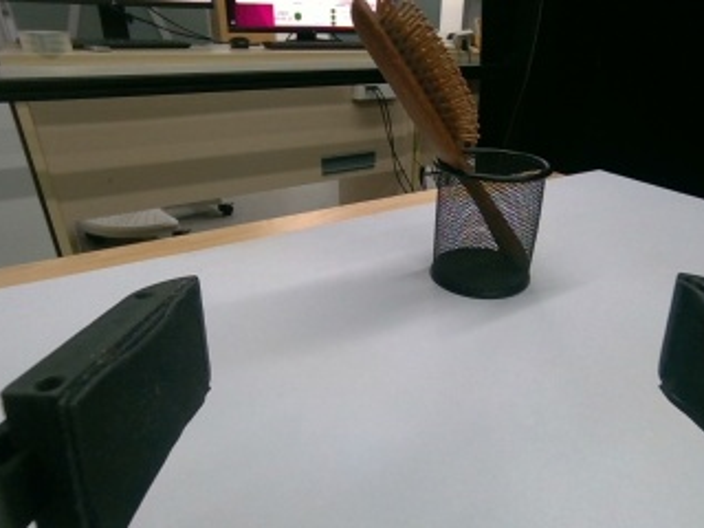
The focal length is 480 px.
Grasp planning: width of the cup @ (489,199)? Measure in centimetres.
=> 7.6 centimetres.
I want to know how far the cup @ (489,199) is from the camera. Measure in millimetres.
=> 337 millimetres.
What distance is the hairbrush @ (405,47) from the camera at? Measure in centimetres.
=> 29.9 centimetres.
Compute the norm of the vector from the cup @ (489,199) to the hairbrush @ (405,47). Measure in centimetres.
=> 11.5 centimetres.
